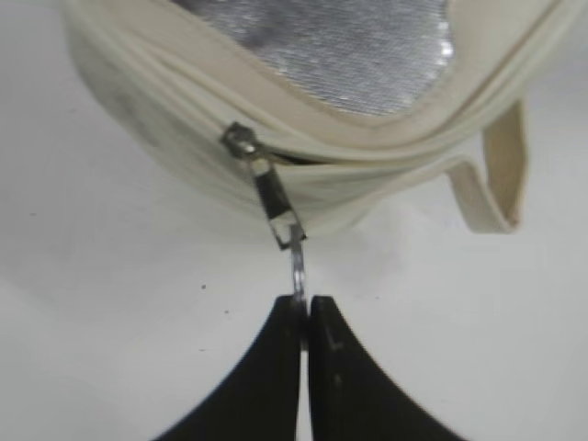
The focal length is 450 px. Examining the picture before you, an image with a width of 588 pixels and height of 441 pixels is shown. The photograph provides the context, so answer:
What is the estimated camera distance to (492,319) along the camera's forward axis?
10.31 inches

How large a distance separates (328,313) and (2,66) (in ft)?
1.00

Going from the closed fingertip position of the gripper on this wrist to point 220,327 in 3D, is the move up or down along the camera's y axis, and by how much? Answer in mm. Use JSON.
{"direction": "down", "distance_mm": 38}

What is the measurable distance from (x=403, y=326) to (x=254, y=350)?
19.0 centimetres

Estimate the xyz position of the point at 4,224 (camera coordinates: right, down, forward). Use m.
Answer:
(-0.175, 0.012, 0.276)

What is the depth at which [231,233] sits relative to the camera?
274 mm

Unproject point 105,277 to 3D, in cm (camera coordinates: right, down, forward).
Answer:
(-11.1, 4.3, 26.8)

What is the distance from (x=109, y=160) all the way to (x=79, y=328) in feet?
0.34

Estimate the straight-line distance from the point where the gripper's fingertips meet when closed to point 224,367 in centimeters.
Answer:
15.5

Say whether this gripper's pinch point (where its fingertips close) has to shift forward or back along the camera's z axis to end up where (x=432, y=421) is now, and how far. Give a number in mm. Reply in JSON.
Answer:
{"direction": "back", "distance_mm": 53}

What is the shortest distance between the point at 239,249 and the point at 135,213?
0.222 ft

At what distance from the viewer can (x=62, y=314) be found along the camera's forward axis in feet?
0.86

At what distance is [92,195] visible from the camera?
28.0cm

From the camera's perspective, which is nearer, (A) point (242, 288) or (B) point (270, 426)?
(B) point (270, 426)

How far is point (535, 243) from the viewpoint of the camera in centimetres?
27.5

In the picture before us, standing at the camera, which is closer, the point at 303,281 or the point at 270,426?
the point at 270,426

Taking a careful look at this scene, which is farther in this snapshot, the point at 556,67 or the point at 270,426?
the point at 556,67

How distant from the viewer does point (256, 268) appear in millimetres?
269

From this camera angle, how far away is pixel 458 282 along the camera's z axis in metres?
0.27

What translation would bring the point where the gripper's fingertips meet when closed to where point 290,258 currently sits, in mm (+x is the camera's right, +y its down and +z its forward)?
(-4, 0, 150)

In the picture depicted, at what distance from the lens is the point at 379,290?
0.871 feet

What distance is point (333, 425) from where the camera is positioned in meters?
0.07

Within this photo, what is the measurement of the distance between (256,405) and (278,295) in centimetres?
19.9

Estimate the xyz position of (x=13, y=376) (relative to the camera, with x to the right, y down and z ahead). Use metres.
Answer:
(-0.156, 0.095, 0.254)

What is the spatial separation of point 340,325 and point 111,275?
206mm
